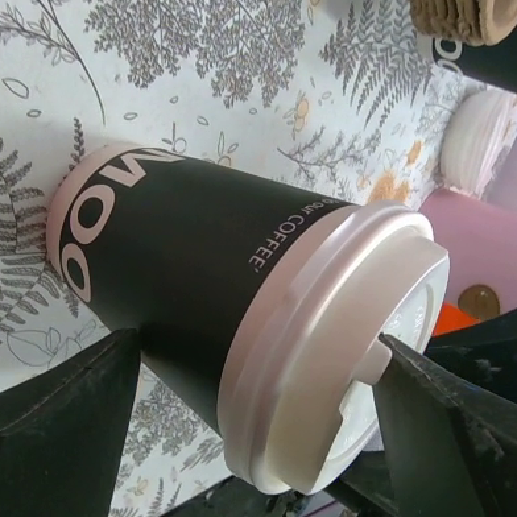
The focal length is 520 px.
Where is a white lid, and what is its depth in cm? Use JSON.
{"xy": [296, 412], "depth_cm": 11.6}
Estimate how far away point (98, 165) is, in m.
0.174
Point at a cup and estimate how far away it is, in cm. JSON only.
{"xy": [260, 286], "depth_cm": 12.1}
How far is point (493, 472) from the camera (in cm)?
7.1
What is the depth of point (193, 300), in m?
0.130
